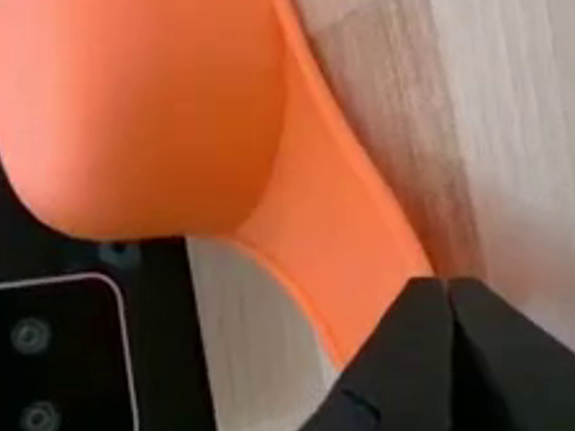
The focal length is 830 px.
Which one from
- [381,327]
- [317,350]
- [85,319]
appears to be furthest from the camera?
[85,319]

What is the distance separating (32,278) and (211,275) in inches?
1.60

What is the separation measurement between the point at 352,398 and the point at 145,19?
0.096m

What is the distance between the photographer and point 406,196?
0.454ft

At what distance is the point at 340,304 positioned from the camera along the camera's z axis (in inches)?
5.88

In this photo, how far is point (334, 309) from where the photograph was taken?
0.151m

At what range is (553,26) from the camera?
0.112 meters

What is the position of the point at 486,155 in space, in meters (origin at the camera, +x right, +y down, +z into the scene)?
(0.030, -0.009, 0.124)

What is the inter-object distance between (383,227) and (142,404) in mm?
86

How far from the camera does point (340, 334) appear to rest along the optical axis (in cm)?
15.0

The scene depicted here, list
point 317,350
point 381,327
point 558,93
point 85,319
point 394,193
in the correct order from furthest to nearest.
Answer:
point 85,319
point 317,350
point 394,193
point 558,93
point 381,327

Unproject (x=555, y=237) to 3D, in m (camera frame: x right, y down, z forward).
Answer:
(0.038, 0.003, 0.115)

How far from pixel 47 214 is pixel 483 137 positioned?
0.083 m

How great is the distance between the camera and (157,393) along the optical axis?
19.9 cm

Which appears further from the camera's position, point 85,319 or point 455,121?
point 85,319

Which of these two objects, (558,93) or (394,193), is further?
(394,193)

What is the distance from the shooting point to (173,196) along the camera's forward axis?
156mm

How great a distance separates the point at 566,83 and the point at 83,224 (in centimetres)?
9.2

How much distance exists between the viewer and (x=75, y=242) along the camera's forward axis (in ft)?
0.671

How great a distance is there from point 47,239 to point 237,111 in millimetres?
73

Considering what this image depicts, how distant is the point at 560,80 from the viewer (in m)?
0.112

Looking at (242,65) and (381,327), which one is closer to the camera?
(381,327)

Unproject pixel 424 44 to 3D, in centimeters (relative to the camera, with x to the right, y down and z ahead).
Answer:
(2.2, -2.8, 13.2)
